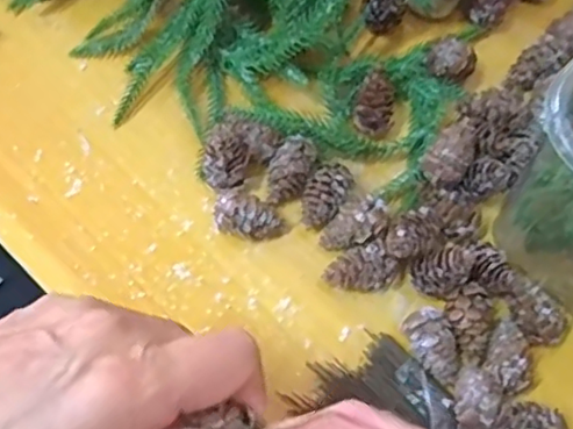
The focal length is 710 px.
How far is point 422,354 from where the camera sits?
34.3 centimetres

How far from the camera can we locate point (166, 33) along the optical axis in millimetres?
388

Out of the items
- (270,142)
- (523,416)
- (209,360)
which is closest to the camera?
(209,360)

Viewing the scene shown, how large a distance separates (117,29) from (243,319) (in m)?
0.178

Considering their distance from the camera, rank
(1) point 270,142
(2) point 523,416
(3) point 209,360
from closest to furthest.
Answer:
(3) point 209,360, (2) point 523,416, (1) point 270,142

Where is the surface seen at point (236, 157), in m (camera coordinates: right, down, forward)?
(-0.026, -0.029, 0.361)

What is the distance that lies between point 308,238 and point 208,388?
0.165m

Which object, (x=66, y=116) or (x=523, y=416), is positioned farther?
(x=66, y=116)

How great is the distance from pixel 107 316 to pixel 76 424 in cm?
3.9

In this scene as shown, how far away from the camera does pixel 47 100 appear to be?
39.0cm

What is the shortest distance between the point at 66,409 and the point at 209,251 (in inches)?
6.78

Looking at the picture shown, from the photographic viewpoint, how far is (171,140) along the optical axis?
1.271 feet

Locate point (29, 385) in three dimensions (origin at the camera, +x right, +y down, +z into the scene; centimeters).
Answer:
(-7.5, 5.0, 20.4)

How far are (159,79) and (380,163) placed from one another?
0.132 m

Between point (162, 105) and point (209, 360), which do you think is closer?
point (209, 360)

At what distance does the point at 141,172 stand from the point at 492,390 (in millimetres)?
207

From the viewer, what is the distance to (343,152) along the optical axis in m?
0.388

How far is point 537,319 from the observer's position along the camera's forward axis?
34.8cm

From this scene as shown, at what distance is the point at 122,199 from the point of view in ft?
1.227

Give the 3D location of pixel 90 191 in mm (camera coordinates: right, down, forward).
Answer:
(-105, -12, 374)

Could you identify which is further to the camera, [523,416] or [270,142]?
[270,142]

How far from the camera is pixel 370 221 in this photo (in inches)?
14.02

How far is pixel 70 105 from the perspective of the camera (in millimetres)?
390
